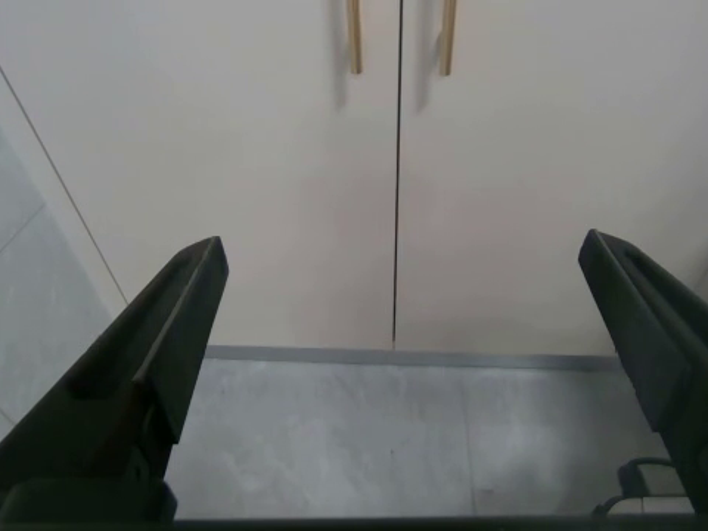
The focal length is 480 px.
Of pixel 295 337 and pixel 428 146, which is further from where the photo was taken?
pixel 295 337

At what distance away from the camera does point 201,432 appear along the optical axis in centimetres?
76.6

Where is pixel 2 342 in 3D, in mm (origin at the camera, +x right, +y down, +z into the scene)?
(-382, 84, 531)

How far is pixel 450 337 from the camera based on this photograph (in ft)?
2.317

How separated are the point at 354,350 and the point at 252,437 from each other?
0.211m

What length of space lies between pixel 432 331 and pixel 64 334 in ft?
1.605

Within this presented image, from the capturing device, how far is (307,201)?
1.816 feet

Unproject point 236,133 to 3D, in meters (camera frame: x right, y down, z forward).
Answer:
(-0.120, -0.136, 0.500)

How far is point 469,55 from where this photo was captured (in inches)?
16.77

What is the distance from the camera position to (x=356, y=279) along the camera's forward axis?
63.7cm

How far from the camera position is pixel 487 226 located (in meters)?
0.559

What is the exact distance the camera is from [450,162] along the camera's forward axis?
504 mm

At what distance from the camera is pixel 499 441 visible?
0.743 m

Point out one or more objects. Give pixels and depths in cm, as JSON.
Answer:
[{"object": "cupboard doors", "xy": [519, 162], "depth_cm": 49.7}]

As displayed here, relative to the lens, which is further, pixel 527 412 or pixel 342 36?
pixel 527 412

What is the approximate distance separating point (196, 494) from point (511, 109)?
66.5cm

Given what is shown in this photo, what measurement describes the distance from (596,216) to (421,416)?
0.419 metres

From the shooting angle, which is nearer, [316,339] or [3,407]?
[3,407]
